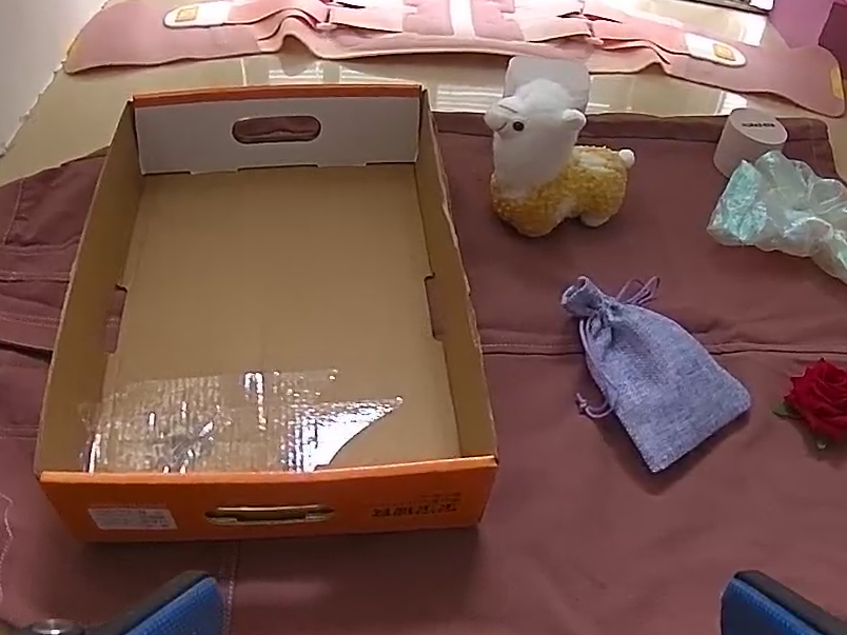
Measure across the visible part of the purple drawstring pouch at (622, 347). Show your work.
True size ≈ 12.6 cm
Edge pixels: (571, 285), (700, 443)
Size in pixels = sqrt((700 - 571)^2 + (443 - 285)^2) = 204 px
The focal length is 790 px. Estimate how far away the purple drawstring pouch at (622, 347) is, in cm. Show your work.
Depth = focal length * true size / size in pixels = 790 * 12.6 / 204 = 48.8 cm
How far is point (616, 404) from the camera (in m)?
0.463
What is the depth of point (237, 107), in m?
0.543
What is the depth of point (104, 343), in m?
0.456
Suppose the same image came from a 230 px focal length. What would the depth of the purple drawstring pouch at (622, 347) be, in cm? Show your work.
Depth = focal length * true size / size in pixels = 230 * 12.6 / 204 = 14.2 cm
